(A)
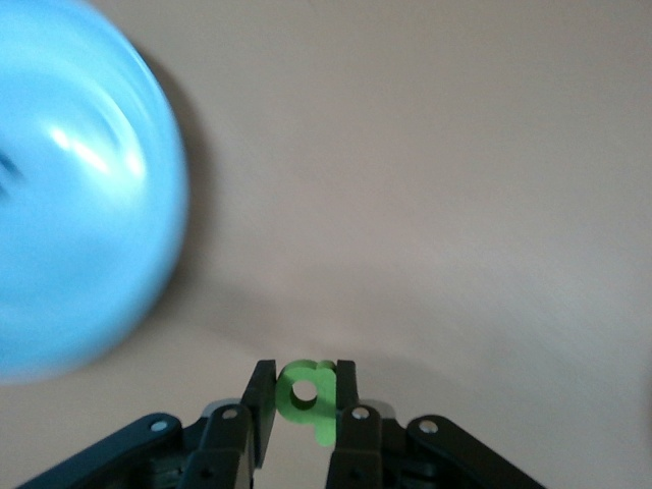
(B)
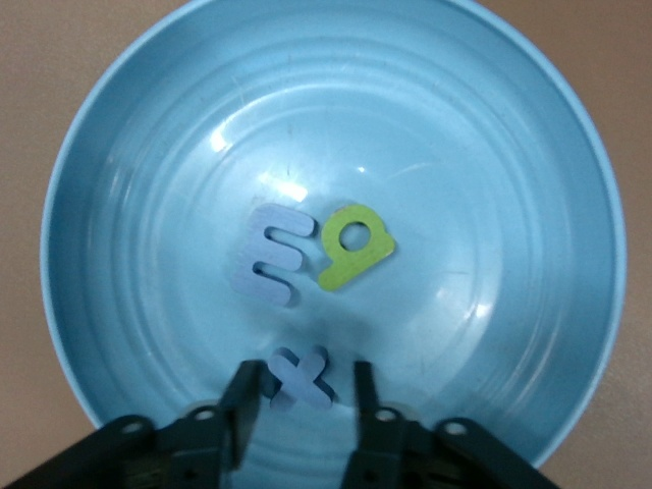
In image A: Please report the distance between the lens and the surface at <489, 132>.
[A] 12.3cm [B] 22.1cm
[B] 22.1cm

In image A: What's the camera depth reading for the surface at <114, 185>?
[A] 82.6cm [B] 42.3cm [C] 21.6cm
[C] 21.6cm

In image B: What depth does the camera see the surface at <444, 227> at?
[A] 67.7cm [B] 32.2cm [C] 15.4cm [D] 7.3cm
[C] 15.4cm

